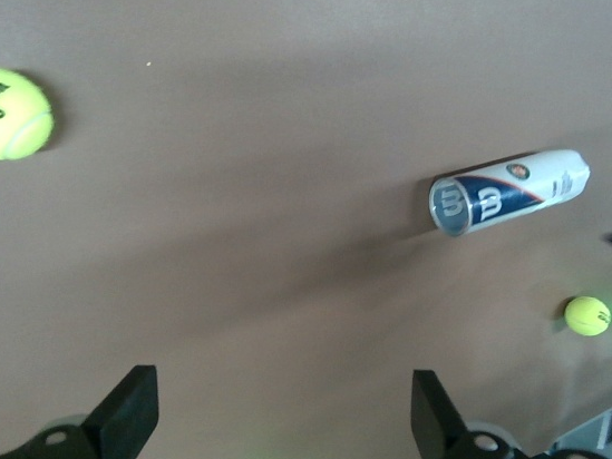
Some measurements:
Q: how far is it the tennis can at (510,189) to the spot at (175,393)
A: Around 18.7 inches.
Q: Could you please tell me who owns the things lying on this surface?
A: Sorry, the photo can't show that.
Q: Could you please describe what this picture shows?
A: Two black gripper fingers reach in from the bottom edge over a plain greyish-brown surface, with a white and blue cylindrical container at the right and a yellow-green tennis ball on either side.
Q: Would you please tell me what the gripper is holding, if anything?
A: The gripper doesn't appear to be holding anything.
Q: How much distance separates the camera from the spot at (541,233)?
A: Roughly 26.6 inches from the viewpoint.
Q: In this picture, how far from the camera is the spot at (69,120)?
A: Roughly 15.1 inches.
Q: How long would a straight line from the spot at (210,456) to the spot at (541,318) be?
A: Around 23.1 inches, point to point.
